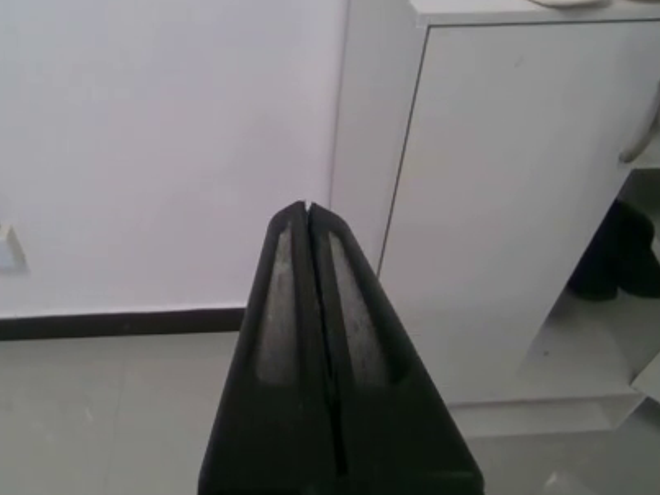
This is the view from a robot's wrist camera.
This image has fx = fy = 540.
(1) Distance of the spot at (384, 63) from the lens (centimeters)?
Solution: 49.8 cm.
(2) Give me the direct distance from the spot at (531, 241) to the spot at (184, 346). (in centimeters)
Solution: 65.3 cm.
(3) If you measured straight from the spot at (488, 377) to the spot at (169, 241) with a ruler, what would you get (centimeters)?
Solution: 53.1 cm.
(4) Please verify whether the lens is less than 30 cm from the spot at (531, 241). Return a boolean.
Solution: False
(5) Depth-wise, the spot at (184, 346) or the spot at (169, 241): which comes first?
Solution: The spot at (169, 241).
(6) Could you work out the distance between the spot at (544, 330) and the spot at (500, 392) (centimeters)?
Solution: 16.8 cm.
(7) Compute the depth of the spot at (544, 330) in camera coordinates. (in centimeters)
Solution: 95.3 cm.
(8) Determine whether the spot at (488, 377) is located at a distance greater than 60 cm from the camera. Return a boolean.
Solution: True
